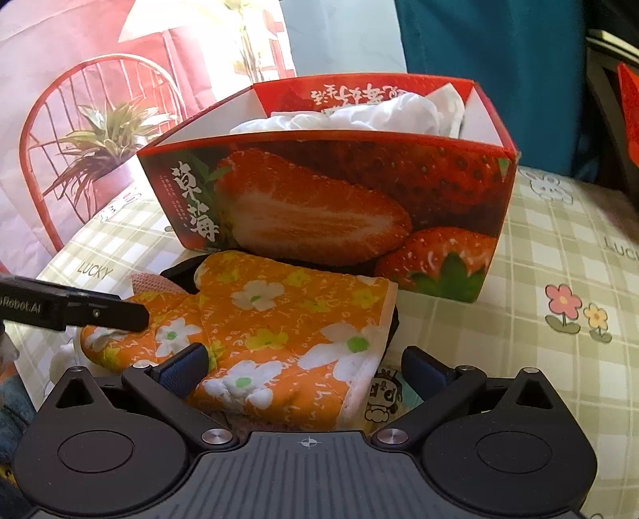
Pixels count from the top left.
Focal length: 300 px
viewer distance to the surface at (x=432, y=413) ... 6 cm.
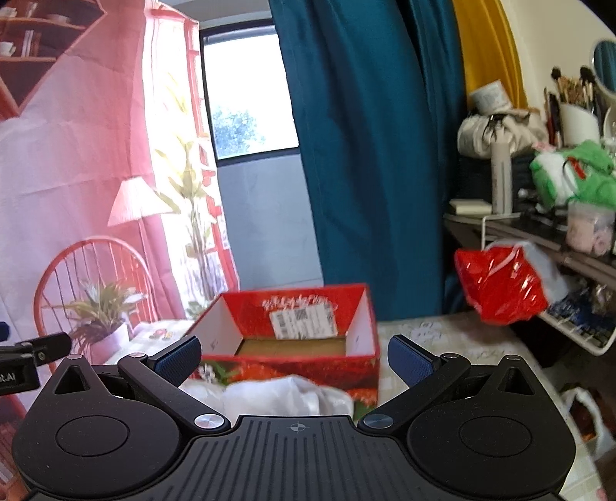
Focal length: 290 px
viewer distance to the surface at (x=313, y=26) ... 45 cm.
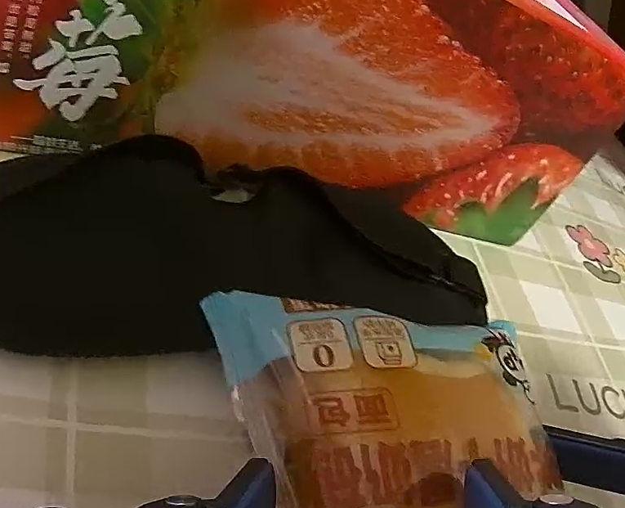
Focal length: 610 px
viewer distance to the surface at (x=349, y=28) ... 21 cm.
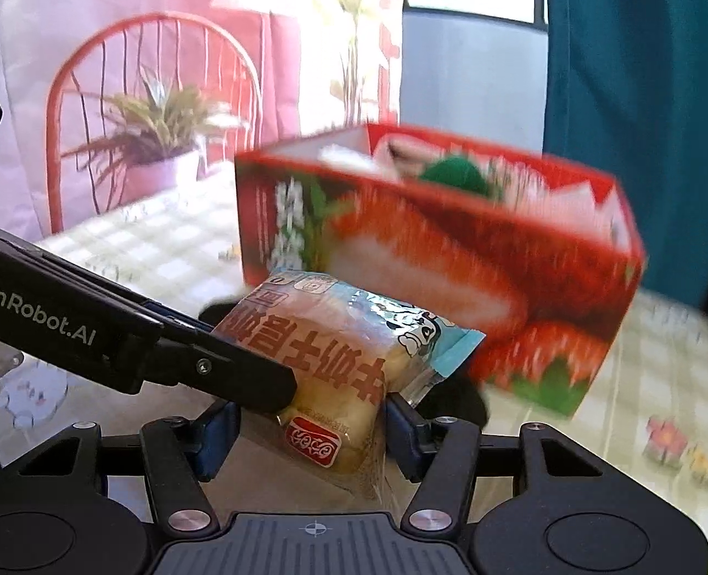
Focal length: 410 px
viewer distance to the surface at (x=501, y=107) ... 177 cm.
